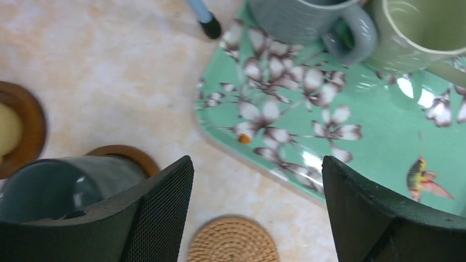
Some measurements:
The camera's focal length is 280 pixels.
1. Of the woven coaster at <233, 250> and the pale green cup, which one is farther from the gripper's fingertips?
pale green cup
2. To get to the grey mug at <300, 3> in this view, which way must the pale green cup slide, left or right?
left
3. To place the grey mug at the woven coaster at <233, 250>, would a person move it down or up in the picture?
down
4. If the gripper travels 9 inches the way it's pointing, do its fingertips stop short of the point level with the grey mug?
no
